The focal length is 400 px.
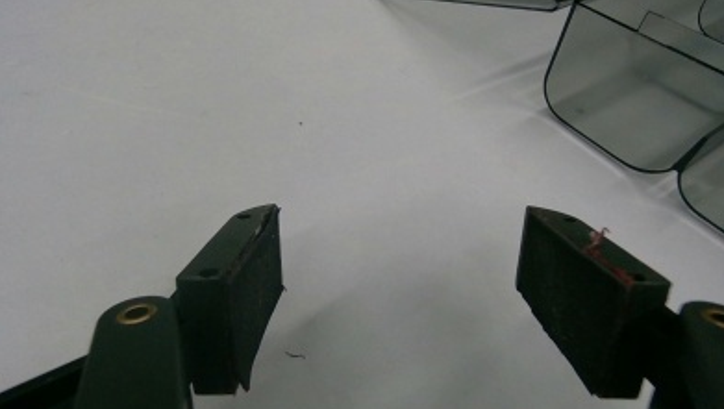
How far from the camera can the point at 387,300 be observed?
120 millimetres

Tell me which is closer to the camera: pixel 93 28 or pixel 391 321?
pixel 391 321

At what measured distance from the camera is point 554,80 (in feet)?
0.549

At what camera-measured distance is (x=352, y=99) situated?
17.9 centimetres

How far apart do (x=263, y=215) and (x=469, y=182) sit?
0.087 meters

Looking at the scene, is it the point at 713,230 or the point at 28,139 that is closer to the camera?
the point at 713,230

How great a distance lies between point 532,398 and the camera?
0.339 feet

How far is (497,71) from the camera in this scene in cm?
19.3

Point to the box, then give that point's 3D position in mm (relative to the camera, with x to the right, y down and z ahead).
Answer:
[645,108], at (113, -38, 160)

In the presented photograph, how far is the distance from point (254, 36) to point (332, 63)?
0.049m

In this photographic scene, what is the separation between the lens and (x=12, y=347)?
0.360ft

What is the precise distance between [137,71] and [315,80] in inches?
3.36

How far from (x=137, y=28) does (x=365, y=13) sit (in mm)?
123

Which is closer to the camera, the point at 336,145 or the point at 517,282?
the point at 517,282

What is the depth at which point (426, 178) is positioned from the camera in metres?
0.150

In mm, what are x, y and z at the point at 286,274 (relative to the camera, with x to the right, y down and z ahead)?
(-24, 22, 125)

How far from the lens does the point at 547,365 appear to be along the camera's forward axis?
10.8 centimetres

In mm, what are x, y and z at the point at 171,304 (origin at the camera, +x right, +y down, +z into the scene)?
(-31, 16, 65)
